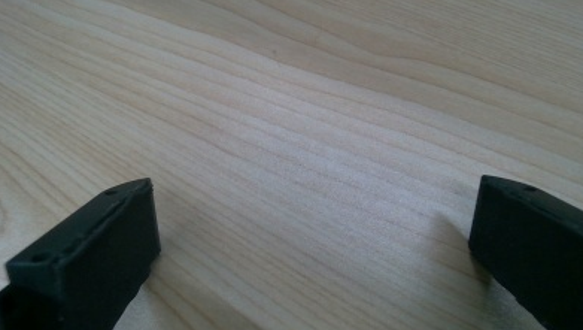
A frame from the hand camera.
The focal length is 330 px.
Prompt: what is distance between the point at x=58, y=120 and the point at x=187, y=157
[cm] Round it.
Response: 5 centimetres.

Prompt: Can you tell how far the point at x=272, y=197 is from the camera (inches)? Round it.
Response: 4 inches.

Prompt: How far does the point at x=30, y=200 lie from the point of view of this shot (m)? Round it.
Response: 0.10 metres.

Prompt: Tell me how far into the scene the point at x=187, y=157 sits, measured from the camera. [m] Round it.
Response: 0.11 metres.

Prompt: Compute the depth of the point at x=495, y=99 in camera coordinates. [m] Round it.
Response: 0.12 metres.

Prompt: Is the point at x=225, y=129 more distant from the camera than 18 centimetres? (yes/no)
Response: No.

